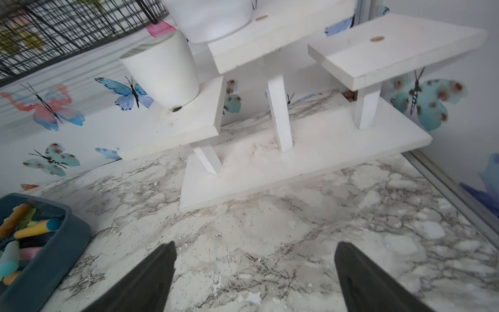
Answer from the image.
How far do I need to slide sideways to line up with the box at column 53, row 256 in meters? Number only. Positive means left. Answer: 0.345
Is the box at column 53, row 256 higher or lower than the gripper's aim point in the wrist camera, and by what distance in meters? Number only. Count down as positive. Answer: 0.195
Estimate the camera's range to the box at column 53, row 256. Use meters. Number only. Answer: 0.303
